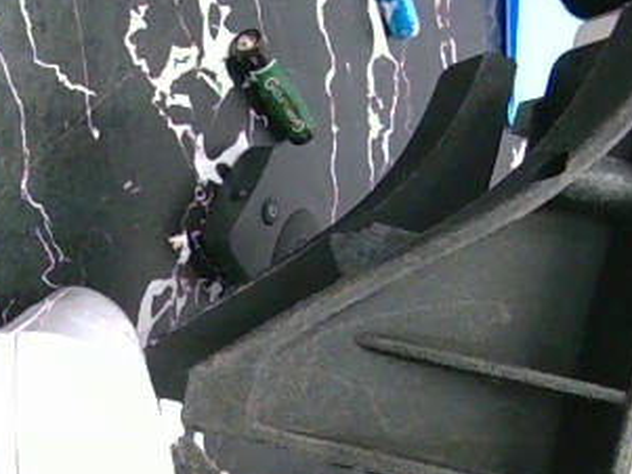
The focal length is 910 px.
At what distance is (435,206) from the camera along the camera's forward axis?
0.236m

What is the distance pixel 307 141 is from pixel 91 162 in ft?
0.297

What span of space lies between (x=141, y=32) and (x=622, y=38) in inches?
4.36

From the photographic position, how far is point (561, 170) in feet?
0.602

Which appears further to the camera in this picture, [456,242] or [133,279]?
[133,279]

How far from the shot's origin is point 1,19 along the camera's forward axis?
19.7 cm

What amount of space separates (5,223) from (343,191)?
15.7 centimetres

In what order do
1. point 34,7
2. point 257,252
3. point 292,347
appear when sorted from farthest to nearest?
point 257,252 → point 34,7 → point 292,347

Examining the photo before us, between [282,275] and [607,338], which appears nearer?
[607,338]

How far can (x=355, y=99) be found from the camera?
13.31 inches

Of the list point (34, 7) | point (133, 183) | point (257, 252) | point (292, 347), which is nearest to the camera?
point (292, 347)

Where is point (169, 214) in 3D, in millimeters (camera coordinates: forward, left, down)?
(251, 41, -6)

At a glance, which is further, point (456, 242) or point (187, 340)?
point (187, 340)

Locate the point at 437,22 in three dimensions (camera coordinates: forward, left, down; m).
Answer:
(0.390, -0.045, -0.084)

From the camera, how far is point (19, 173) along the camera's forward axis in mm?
203

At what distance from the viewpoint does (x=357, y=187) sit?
345 millimetres

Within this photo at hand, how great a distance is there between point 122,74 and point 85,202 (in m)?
0.035

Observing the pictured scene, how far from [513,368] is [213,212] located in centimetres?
11.0

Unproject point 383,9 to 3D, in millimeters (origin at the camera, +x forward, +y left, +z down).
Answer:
(348, -21, -80)

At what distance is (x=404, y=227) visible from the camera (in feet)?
0.764

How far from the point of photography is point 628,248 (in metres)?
0.190

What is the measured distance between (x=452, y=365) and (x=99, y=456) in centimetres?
10.7

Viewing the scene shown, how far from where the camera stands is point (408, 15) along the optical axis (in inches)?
13.72
